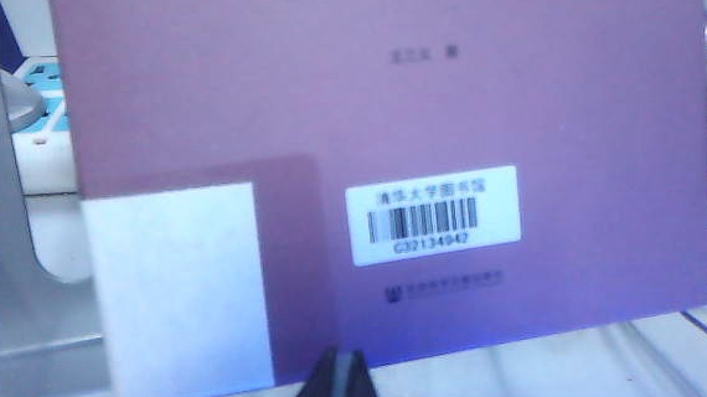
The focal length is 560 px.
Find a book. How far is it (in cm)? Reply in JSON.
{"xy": [365, 83], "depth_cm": 12.1}
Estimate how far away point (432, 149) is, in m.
0.12
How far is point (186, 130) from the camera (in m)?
0.12
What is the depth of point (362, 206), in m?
0.12
